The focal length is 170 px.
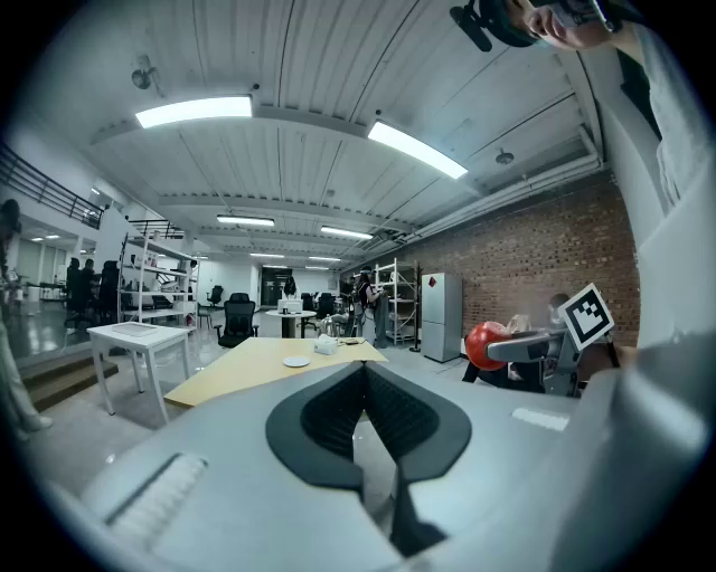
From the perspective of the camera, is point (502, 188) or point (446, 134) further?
point (502, 188)

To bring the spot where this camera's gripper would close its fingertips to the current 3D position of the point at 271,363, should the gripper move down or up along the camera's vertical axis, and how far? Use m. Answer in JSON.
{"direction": "down", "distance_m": 0.402}

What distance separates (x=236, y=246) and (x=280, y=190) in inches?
144.39

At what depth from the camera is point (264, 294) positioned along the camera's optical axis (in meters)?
5.545

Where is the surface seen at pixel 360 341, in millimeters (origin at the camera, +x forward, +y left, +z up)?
(1382, -10, -498)

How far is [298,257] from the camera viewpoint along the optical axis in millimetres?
5476

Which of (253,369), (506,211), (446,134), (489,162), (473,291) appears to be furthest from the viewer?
(473,291)

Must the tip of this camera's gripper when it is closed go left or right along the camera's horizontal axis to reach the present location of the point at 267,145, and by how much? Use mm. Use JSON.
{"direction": "left", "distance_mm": 1127}

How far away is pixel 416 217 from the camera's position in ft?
11.708

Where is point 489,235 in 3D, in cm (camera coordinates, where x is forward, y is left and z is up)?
(236.4, -216.6, 79.3)

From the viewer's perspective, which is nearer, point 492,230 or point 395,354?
point 492,230

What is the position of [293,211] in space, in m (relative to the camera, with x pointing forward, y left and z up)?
(2.959, 1.252, 1.352)

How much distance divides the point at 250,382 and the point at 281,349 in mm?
486

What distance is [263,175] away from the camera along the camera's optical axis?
2134 mm

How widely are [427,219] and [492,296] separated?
223.9 cm

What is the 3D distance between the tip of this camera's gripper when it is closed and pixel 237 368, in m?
0.947

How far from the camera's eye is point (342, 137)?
1.383 meters

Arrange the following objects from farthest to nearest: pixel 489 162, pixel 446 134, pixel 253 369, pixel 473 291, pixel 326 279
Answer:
pixel 326 279 > pixel 473 291 > pixel 489 162 > pixel 446 134 > pixel 253 369

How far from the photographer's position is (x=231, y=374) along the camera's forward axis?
2.038ft

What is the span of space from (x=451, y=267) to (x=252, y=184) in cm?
393.3

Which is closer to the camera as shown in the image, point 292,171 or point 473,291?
point 292,171

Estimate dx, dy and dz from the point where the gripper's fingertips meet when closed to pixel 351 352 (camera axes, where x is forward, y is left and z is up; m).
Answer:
(0.996, 0.061, -0.427)

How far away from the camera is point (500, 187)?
2077 millimetres

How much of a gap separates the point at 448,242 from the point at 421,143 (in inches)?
93.99

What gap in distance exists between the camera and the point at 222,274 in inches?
198.61

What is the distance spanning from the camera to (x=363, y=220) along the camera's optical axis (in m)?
3.465

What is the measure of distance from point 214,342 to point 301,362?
3717 mm
